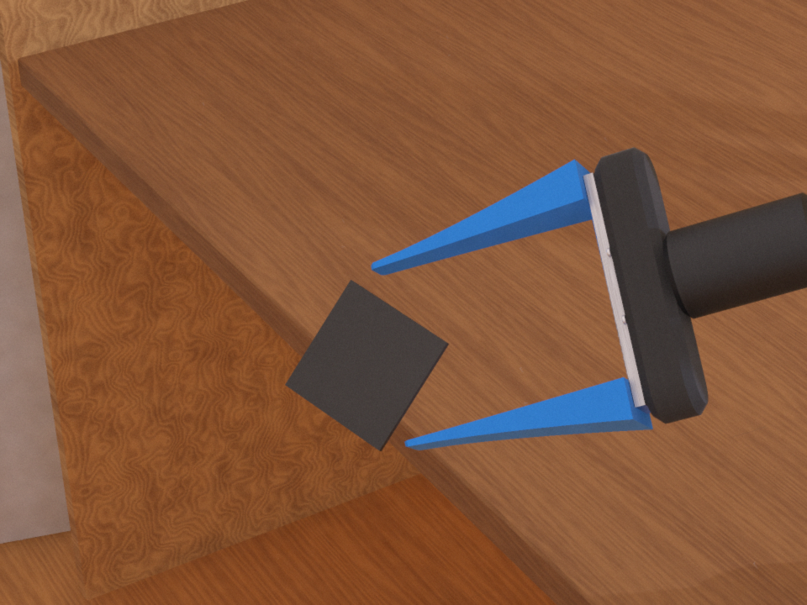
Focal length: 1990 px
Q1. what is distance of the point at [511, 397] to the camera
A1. 4.4 ft.

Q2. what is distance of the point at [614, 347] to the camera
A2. 4.6 ft.

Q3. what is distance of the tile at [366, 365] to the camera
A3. 3.3 ft.

